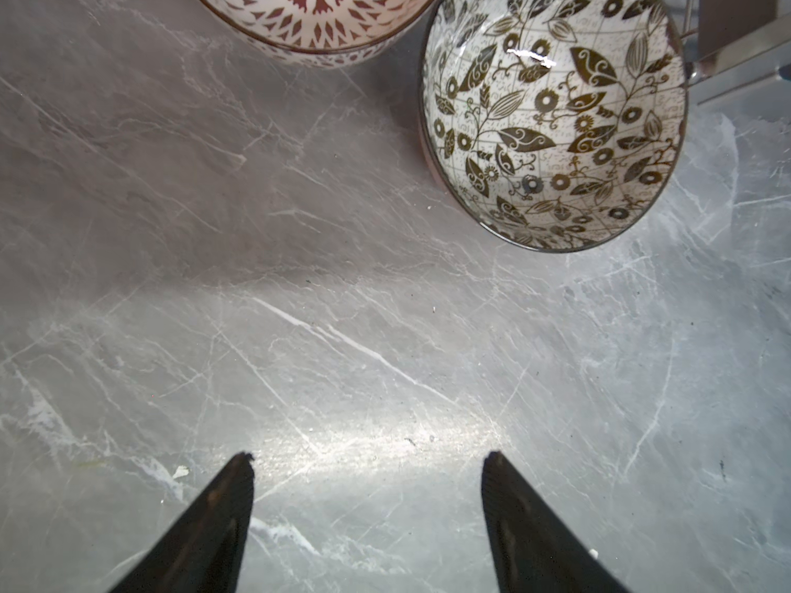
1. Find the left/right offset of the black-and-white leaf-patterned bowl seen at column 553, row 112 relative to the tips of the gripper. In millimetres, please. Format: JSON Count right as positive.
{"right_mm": 97}
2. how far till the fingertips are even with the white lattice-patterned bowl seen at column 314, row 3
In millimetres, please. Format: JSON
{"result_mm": 140}
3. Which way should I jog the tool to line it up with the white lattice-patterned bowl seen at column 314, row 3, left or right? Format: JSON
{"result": "left"}
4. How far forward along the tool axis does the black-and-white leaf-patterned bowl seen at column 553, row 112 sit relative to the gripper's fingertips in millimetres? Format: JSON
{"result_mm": 140}
